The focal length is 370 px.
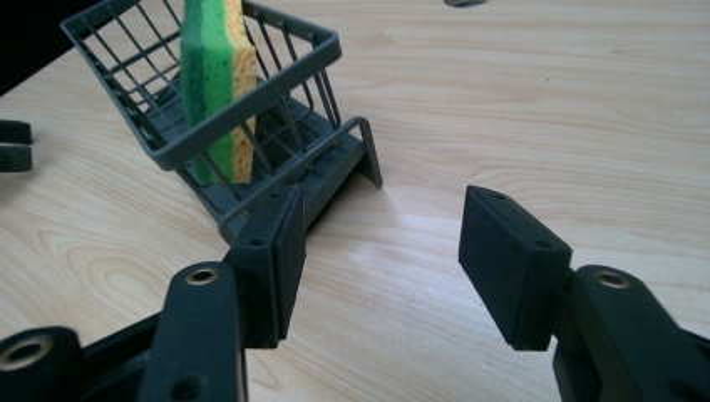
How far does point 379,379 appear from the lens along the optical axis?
0.164m

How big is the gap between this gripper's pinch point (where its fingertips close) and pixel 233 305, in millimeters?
60

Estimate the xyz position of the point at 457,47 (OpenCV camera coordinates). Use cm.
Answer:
(8.8, -13.0, 30.9)

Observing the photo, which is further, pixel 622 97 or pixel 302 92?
pixel 302 92

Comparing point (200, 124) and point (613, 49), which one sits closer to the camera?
point (200, 124)

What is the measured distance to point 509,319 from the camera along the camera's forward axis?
0.079 m

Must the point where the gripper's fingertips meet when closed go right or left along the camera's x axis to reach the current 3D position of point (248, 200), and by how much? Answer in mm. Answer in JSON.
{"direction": "left", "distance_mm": 56}

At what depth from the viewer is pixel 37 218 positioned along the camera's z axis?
0.299 m

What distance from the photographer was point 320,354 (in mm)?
177

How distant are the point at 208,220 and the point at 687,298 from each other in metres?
0.263

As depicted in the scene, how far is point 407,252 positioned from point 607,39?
0.230 meters

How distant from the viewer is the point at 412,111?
0.272 m

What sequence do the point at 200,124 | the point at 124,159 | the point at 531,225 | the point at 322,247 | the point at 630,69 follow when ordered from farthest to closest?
the point at 124,159
the point at 630,69
the point at 322,247
the point at 200,124
the point at 531,225

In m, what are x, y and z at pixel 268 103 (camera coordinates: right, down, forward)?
(-0.034, -0.039, 0.146)

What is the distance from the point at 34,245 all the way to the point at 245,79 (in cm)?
25.3

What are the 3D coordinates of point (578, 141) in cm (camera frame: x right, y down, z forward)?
(13.5, -3.6, 21.9)

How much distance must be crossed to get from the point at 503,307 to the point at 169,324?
2.64 inches

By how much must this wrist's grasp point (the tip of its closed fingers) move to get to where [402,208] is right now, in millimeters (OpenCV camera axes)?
(20, -2, 106)

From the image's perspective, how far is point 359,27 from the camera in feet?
1.222

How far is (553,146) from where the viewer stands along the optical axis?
0.724ft

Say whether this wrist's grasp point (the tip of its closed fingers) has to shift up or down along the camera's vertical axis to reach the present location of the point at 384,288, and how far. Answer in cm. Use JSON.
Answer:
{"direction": "down", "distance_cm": 3.9}

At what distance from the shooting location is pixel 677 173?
0.628 ft

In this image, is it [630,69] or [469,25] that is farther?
[469,25]

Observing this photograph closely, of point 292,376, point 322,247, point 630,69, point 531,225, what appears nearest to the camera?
point 531,225

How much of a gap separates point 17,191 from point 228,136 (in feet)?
1.012

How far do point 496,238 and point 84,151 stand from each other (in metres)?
0.398

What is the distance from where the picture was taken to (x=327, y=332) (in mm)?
183
